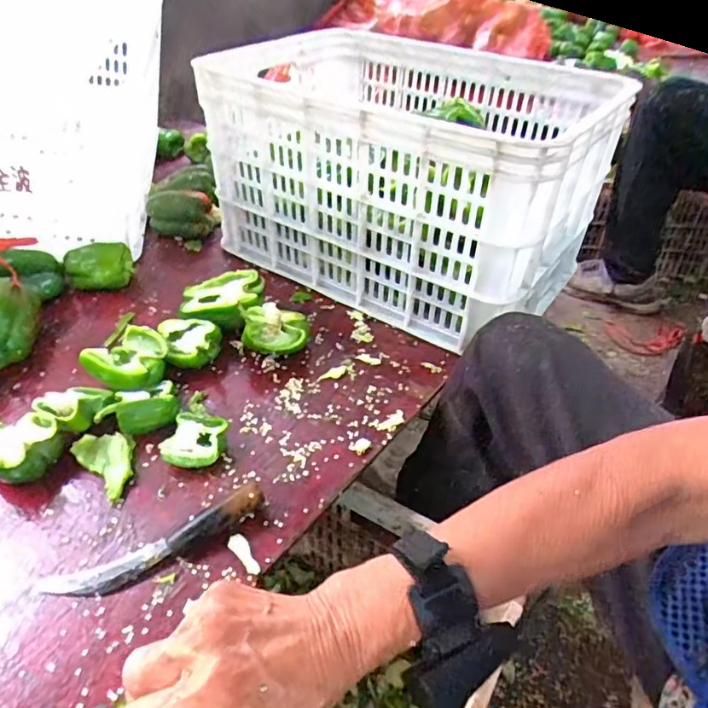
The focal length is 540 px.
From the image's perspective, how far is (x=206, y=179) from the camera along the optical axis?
3.104ft

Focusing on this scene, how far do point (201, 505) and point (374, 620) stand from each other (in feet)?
0.948

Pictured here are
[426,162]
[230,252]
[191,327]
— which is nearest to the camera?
[426,162]

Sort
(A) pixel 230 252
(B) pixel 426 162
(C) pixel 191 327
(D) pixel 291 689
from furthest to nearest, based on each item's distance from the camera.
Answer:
(A) pixel 230 252, (C) pixel 191 327, (B) pixel 426 162, (D) pixel 291 689

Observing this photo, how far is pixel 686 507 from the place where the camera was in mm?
306

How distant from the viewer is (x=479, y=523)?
1.043 ft

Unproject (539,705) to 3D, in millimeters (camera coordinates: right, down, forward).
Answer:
(242, 460, 704)

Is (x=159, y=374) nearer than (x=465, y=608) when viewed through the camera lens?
No

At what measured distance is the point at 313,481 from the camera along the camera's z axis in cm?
55.6

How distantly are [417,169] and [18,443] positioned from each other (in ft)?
1.690

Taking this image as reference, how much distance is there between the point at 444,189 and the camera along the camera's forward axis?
0.622 meters

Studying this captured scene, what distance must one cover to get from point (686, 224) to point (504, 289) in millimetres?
1030

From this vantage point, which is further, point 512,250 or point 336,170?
point 336,170

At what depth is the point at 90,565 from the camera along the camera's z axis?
482mm

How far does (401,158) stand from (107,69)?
774 millimetres

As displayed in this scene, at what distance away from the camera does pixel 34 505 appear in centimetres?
53.0

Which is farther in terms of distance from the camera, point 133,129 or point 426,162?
point 133,129

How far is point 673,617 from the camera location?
0.390 m

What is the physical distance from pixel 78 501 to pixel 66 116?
0.943 m

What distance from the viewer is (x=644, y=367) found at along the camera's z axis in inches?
47.50

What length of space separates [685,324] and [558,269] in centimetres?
79.6

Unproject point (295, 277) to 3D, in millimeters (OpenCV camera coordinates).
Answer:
(-92, -120, 845)

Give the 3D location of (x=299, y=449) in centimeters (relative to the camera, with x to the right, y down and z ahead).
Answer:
(-5.9, 10.4, 58.5)
